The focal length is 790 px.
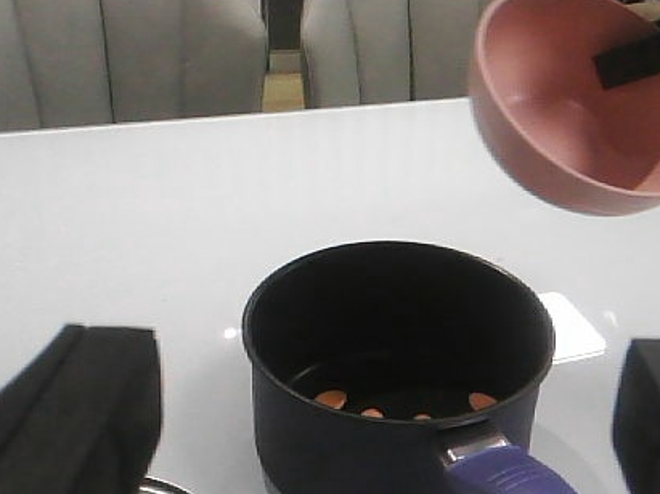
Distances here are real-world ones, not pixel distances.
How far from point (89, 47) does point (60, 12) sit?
0.222 ft

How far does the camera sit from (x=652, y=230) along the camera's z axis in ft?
2.315

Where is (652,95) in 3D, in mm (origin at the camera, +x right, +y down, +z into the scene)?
(170, -80, 402)

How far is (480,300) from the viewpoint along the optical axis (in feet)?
1.561

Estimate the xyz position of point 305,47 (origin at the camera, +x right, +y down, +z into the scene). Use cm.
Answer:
(-3.9, -32.2, 126.1)

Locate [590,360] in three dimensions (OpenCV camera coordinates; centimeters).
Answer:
(17.9, 7.8, 53.6)

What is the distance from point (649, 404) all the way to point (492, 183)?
706 mm

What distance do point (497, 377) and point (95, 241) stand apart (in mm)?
365

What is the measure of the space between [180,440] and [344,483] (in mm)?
122

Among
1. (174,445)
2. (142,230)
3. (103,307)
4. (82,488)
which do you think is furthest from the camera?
(142,230)

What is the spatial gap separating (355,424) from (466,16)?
45.83 inches

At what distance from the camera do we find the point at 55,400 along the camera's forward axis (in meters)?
0.096

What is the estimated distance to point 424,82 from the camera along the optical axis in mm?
1435

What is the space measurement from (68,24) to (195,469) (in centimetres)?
100.8

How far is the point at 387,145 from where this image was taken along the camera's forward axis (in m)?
0.871

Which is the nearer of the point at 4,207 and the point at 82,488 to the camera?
the point at 82,488

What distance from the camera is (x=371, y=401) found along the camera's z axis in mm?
500

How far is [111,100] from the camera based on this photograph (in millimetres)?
1348

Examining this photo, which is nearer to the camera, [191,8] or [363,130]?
[363,130]

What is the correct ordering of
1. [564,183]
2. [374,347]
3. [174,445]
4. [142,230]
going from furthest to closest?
[142,230] → [374,347] → [174,445] → [564,183]

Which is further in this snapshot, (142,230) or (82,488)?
(142,230)

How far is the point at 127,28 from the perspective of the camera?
4.283 ft

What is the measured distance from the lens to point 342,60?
1.320 meters
